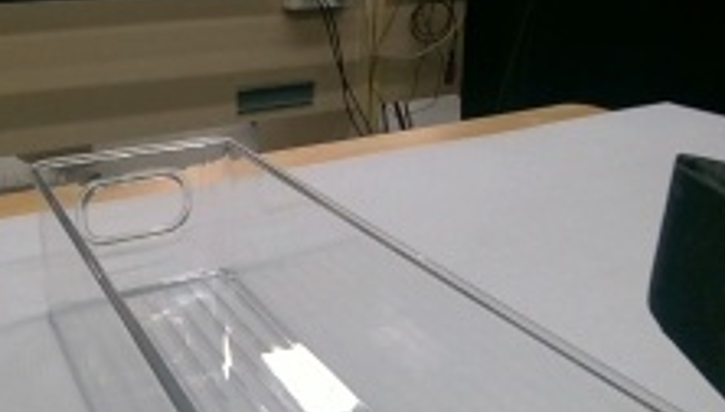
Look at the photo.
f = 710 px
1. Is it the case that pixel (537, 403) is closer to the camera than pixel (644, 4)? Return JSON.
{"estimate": true}
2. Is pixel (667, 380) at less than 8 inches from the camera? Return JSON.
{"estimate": false}
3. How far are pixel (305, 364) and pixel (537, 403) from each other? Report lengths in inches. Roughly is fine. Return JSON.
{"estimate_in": 5}
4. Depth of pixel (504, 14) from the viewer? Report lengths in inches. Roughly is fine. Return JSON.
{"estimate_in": 62}
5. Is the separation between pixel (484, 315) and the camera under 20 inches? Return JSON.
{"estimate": true}
